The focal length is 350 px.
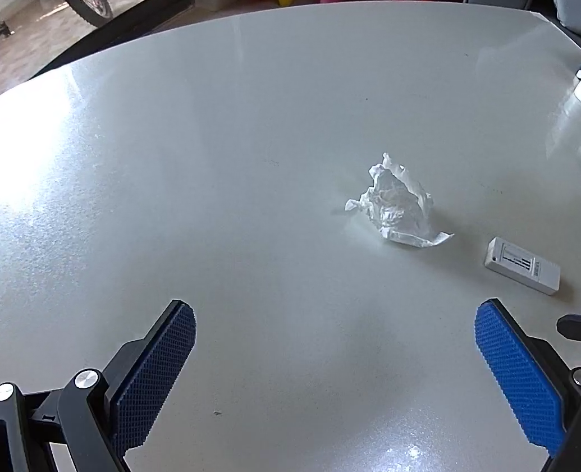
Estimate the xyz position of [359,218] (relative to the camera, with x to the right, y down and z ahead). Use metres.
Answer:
(0.042, -0.011, 0.209)

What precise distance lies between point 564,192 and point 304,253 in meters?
0.221

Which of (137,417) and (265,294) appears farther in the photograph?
(265,294)

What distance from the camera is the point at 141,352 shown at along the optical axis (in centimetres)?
8.5

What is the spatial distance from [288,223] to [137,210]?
0.102m

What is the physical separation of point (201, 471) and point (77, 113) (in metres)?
0.298

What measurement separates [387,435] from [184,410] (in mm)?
105

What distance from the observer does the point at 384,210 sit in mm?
186

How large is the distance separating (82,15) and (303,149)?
1268 mm

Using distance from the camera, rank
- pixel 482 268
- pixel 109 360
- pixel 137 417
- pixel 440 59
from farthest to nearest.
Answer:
1. pixel 440 59
2. pixel 482 268
3. pixel 109 360
4. pixel 137 417

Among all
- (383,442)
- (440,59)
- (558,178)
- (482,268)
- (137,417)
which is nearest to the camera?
(137,417)

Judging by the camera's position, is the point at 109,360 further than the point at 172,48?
No

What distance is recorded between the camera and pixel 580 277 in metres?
0.183

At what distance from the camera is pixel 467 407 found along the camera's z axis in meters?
0.154

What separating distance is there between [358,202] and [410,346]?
3.66 inches

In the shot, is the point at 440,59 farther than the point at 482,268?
Yes

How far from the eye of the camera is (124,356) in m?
0.083

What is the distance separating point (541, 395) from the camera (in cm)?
6.1

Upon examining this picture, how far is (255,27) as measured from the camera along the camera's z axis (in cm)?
31.2

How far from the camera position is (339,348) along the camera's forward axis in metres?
0.174

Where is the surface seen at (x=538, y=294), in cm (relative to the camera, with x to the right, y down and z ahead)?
(16.0, 4.2, 18.1)

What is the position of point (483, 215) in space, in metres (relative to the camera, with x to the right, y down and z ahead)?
(0.130, -0.012, 0.209)

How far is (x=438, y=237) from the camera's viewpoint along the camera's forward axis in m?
0.182
